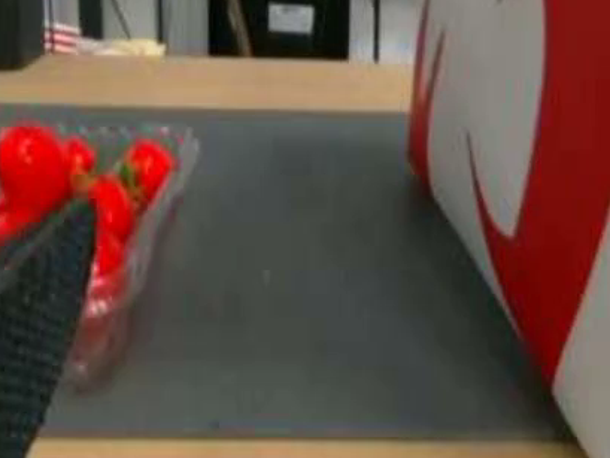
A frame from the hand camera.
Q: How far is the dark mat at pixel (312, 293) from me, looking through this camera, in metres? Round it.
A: 0.31 metres
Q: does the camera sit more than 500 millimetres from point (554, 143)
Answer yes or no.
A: No
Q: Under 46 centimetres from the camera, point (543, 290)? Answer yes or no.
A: Yes
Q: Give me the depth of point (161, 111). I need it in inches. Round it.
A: 23 inches
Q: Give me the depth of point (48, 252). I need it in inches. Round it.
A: 4 inches
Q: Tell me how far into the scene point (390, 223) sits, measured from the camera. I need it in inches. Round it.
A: 15 inches
